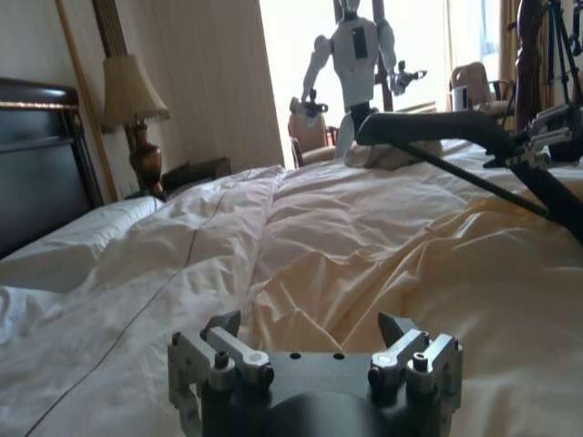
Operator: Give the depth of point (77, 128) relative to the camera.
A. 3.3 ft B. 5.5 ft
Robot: B
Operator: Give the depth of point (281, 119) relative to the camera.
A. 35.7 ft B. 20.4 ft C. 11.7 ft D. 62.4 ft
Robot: C
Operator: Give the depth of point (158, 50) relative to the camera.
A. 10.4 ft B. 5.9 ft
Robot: A
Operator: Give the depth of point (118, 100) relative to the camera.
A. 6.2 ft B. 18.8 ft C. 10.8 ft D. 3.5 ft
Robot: A
